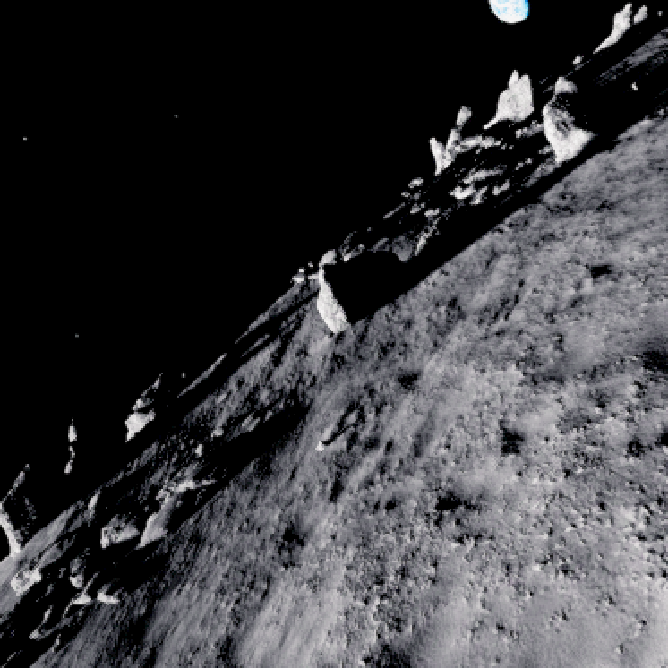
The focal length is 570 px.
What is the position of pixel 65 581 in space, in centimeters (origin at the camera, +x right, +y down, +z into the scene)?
(-741, 702, 1676)

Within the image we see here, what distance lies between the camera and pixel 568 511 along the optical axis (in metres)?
4.67

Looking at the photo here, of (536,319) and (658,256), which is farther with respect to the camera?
(536,319)

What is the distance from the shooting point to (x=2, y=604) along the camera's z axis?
1887cm

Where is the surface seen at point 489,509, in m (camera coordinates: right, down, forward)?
(1.64, 1.84, 5.66)

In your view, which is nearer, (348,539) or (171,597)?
(348,539)

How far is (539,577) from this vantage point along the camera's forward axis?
4.25 metres

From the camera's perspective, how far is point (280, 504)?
36.9 ft

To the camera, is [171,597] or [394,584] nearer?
[394,584]

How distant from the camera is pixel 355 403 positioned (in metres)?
13.0

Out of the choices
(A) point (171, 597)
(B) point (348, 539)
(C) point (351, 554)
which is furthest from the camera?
(A) point (171, 597)

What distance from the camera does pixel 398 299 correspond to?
17.7 metres

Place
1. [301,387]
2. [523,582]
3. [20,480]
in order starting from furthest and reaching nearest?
[20,480] → [301,387] → [523,582]

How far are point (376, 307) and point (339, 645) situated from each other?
1321cm

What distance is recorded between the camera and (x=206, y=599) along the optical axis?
32.7ft

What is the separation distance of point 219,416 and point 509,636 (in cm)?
1646

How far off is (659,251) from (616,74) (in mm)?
24111

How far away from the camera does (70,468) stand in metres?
26.0

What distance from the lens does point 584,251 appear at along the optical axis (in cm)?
1034

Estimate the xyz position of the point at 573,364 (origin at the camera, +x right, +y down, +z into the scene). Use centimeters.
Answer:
(307, 39, 693)

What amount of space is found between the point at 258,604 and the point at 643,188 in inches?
411

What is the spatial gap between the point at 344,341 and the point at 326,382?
219 centimetres

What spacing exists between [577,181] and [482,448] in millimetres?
11534
